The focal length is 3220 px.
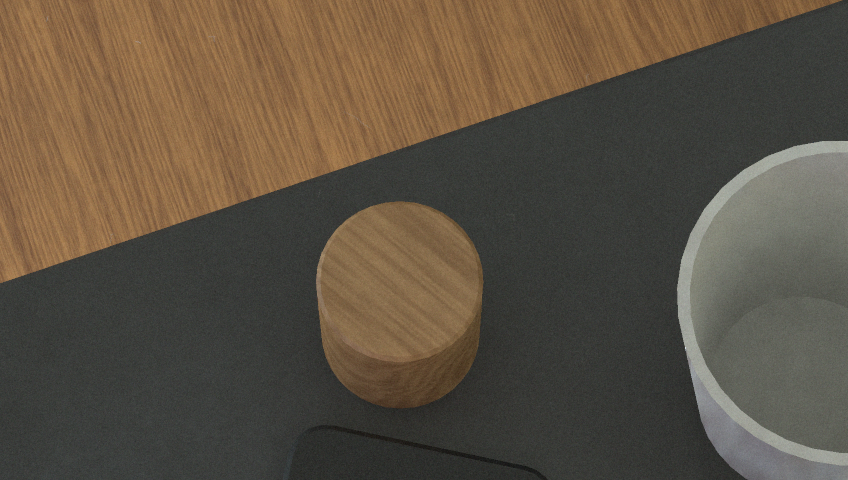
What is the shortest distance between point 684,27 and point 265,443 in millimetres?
985

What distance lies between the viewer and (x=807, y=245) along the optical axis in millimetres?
827

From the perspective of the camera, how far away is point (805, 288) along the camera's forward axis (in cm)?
85.1

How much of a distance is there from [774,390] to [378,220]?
4.66 inches

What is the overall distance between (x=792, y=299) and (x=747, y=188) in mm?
85

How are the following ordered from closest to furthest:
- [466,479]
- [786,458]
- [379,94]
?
[786,458]
[466,479]
[379,94]

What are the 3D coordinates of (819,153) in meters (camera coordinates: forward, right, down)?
(0.778, 0.095, -0.021)

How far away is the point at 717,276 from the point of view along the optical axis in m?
0.81

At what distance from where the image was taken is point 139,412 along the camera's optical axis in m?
0.85

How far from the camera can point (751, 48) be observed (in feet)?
2.89

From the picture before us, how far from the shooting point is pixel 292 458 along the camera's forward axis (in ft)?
2.75

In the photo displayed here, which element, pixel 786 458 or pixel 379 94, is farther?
pixel 379 94

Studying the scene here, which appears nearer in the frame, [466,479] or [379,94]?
[466,479]

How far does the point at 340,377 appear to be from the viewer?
2.782 ft

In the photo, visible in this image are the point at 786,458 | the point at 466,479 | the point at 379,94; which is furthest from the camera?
the point at 379,94

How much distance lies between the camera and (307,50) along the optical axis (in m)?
1.80

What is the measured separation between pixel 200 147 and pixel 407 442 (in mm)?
951

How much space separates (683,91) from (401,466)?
0.431ft

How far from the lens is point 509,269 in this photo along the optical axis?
86.3 centimetres

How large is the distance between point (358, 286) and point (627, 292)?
8.8 centimetres

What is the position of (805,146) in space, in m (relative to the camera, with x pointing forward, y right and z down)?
(0.778, 0.092, -0.023)

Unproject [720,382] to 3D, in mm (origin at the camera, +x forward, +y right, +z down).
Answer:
(850, 78, 38)
